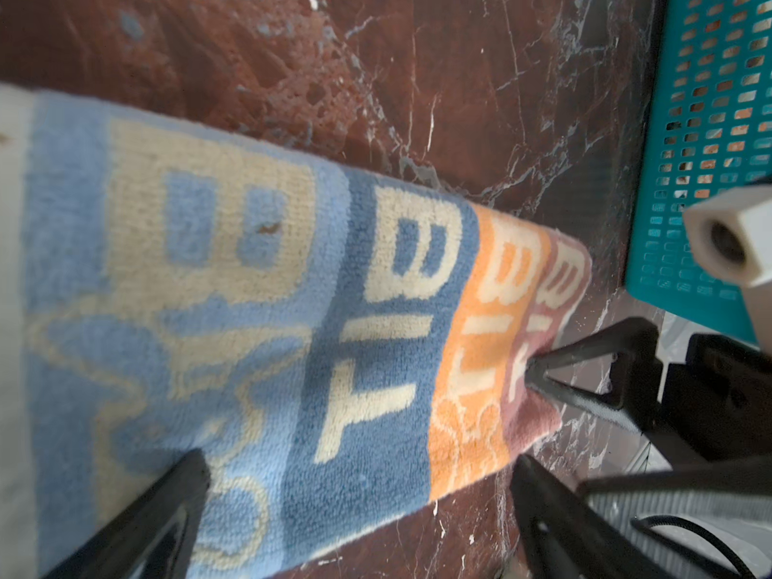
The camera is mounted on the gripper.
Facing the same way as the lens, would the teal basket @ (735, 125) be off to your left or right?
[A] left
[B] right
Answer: B
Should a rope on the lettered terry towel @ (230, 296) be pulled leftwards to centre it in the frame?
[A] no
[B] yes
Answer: A
